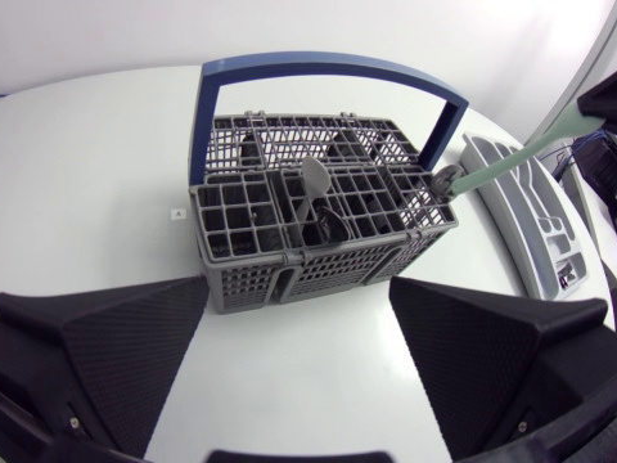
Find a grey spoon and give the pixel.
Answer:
(314, 180)

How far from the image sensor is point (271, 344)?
264 mm

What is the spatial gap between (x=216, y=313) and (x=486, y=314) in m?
0.254

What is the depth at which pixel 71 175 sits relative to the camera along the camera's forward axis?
0.293m

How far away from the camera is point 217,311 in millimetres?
261

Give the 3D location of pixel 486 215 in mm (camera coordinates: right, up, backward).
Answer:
(321, 23, -456)

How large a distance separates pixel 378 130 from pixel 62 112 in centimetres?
52.0

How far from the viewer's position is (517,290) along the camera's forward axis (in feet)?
1.243

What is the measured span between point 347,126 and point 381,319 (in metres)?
0.210

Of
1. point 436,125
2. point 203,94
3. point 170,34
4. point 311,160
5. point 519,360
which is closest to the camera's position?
point 519,360

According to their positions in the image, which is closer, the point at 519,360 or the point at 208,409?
the point at 519,360

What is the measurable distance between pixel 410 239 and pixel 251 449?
22.9 centimetres

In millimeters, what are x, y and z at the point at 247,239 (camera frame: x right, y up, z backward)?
(-41, -6, -191)

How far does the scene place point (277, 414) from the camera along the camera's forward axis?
8.96 inches

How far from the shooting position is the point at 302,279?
240mm

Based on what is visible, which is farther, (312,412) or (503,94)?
(503,94)

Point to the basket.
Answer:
[324, 259]

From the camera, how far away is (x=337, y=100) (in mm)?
524

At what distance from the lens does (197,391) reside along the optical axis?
0.221 metres
